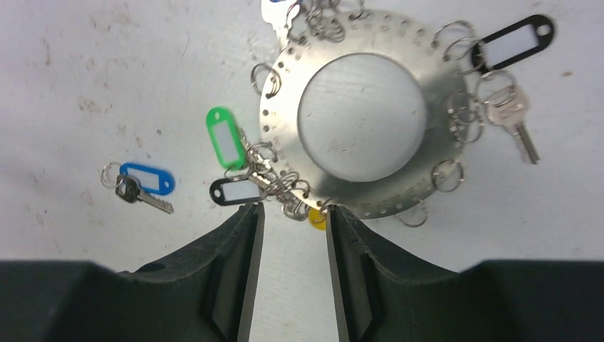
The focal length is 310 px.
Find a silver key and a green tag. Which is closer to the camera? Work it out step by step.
Silver key: at (508, 113), depth ≈ 19.6 cm
Green tag: at (221, 125), depth ≈ 23.1 cm
Depths: 19.6 < 23.1
Closer: silver key
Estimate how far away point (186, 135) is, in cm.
23.9
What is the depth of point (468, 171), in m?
0.208
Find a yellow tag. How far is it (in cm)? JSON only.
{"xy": [318, 219], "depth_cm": 23.2}
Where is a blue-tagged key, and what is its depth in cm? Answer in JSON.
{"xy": [156, 178], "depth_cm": 24.9}
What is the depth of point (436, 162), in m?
0.210
